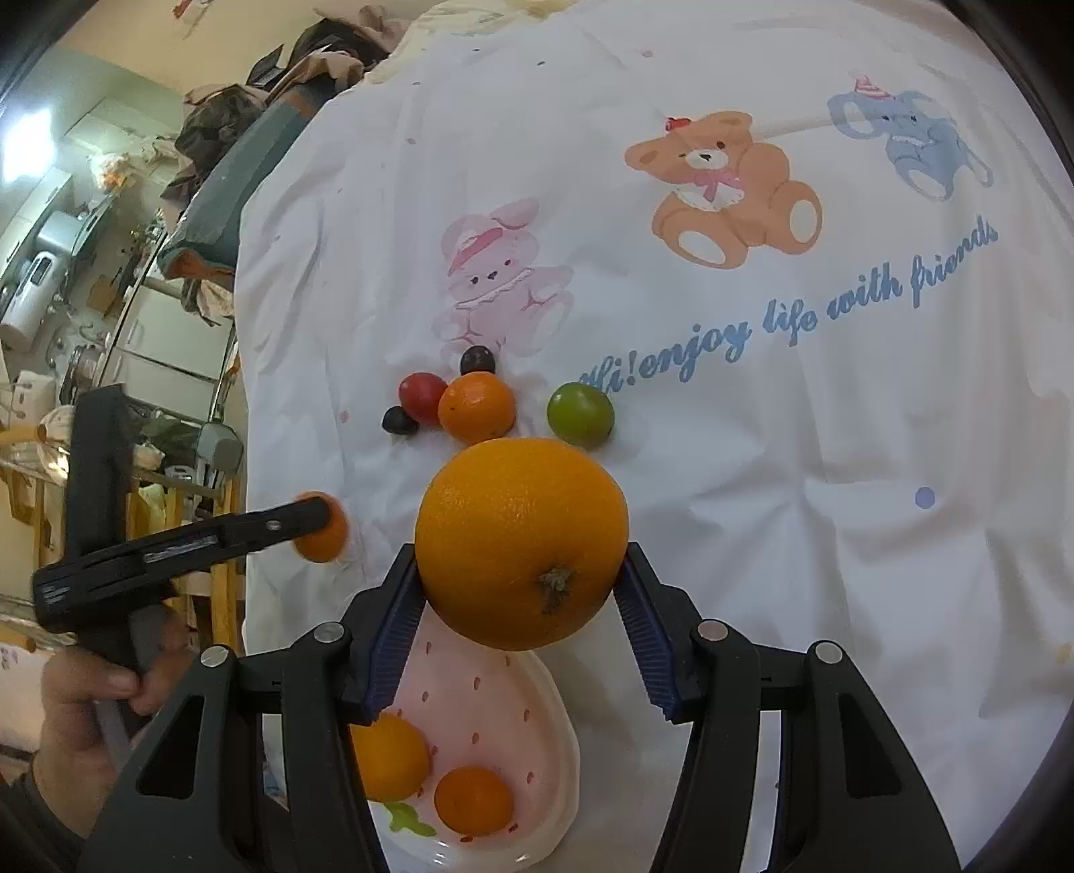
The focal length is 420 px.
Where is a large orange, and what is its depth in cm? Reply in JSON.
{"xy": [521, 541], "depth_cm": 9.2}
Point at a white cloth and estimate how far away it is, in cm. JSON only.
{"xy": [772, 471], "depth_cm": 15.4}
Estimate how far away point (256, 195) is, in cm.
42.1
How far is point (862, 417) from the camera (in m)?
0.134
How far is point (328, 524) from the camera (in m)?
0.213
